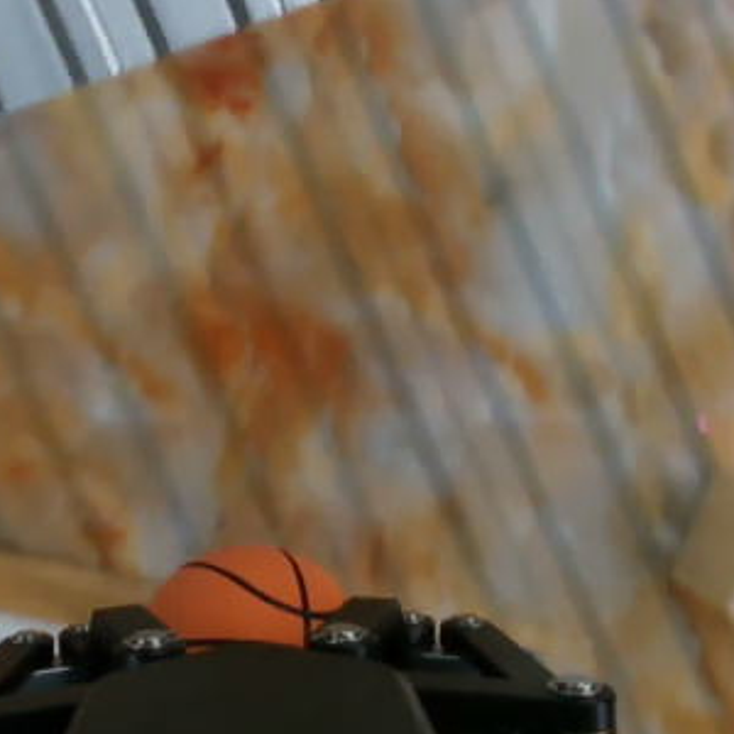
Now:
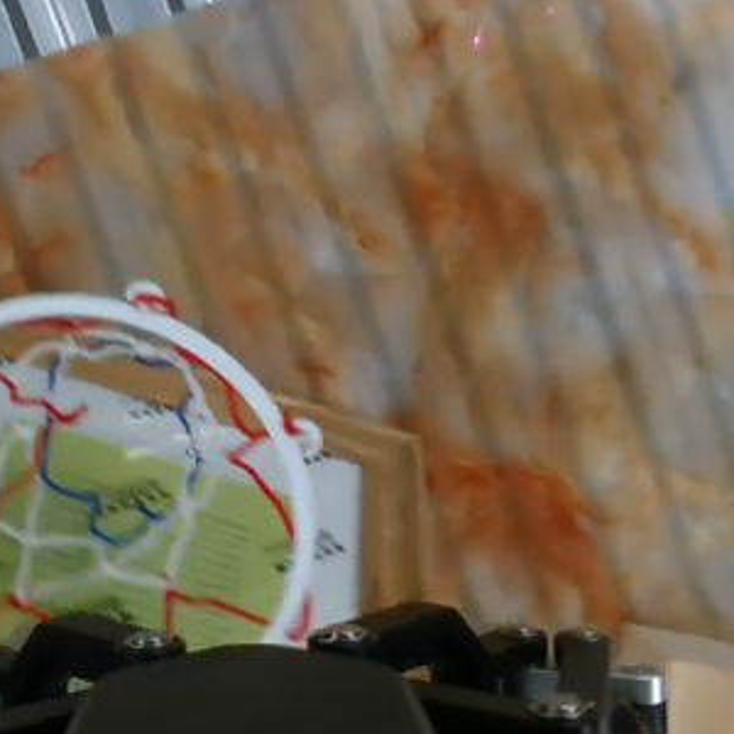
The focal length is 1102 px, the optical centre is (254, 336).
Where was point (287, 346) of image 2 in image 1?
[68, 511]
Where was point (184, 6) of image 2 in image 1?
out of view
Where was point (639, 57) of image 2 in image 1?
[446, 166]
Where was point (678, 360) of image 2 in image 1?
[512, 503]
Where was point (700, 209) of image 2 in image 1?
[526, 332]
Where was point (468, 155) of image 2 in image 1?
[259, 286]
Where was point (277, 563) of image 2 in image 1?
out of view
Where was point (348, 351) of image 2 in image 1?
[139, 511]
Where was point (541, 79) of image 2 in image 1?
[337, 197]
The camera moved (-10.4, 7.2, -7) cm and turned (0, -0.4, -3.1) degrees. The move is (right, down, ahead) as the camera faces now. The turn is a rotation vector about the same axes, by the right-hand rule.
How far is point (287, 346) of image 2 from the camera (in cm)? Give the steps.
Same point in image 1: (68, 511)
Lens distortion: small
With the camera's turn undone = (68, 511) rotated by (0, 0.4, 3.1) degrees = (67, 501)
Shift in x = 67 - 287 = -220 px
Pixels from centre = 67 - 254 = -187 px
Depth = (focal length * move right - pixels from centre * move ahead) / shift = (1102 * (-10.4) - (-187) * (-7)) / (-220) = (-11460.8 - 1309) / (-220) = -12769.8 / (-220) = 58.0 cm
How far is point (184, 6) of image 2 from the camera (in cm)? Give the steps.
Same point in image 1: out of view, so can't triangulate
Depth by eye ≈ 57.2 cm
